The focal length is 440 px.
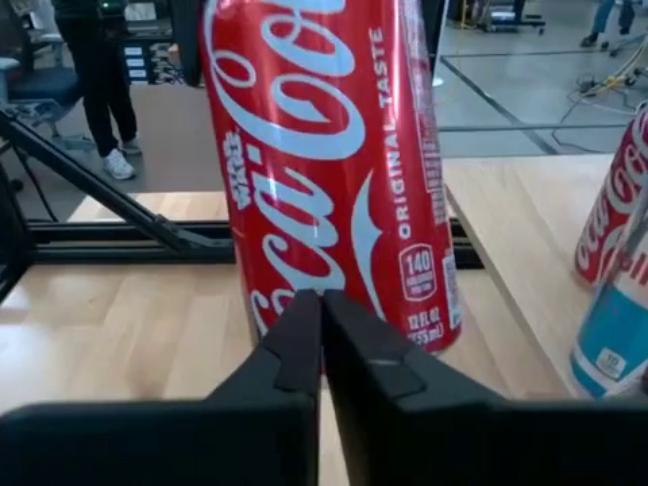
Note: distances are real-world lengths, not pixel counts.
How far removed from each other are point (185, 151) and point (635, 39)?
3828 mm

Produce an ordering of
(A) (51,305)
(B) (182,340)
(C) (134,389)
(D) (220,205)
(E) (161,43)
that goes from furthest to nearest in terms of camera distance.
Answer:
(E) (161,43) > (D) (220,205) > (A) (51,305) > (B) (182,340) > (C) (134,389)

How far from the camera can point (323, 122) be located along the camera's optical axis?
0.115 metres

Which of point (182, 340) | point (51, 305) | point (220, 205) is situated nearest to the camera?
point (182, 340)

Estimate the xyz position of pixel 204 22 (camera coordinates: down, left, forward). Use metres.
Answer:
(-0.059, 0.032, 0.114)

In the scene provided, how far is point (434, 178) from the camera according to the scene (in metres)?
0.133

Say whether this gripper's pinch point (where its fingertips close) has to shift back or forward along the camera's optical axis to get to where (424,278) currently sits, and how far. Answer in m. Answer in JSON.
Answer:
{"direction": "forward", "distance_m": 0.022}

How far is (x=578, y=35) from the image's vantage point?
4354mm

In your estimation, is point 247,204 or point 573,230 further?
point 573,230

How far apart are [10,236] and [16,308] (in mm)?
99

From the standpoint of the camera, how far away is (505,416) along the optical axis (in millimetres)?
41

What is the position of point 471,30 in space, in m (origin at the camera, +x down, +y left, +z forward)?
(-2.106, -1.451, 4.501)

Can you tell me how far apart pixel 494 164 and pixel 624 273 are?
282 mm

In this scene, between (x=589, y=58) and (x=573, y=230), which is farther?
(x=589, y=58)

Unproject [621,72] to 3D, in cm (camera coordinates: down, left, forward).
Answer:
(-125.1, -216.7, 342.8)

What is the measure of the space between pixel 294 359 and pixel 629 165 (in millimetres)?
274

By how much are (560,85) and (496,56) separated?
0.789 m

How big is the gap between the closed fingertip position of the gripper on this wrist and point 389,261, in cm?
2.8

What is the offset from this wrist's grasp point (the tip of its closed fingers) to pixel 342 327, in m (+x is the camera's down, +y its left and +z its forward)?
(-0.002, -0.004, -0.021)

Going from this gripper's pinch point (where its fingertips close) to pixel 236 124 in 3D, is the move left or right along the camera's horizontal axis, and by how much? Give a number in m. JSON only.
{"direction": "left", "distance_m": 0.023}

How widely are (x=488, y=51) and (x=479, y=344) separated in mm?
4297

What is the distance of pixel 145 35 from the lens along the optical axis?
1724mm

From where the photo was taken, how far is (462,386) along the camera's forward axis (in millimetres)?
65

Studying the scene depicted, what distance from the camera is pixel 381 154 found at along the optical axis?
121 mm

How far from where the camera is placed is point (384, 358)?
0.074 m

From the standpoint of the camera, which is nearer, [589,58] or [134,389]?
[134,389]

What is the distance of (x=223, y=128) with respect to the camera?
0.386 ft
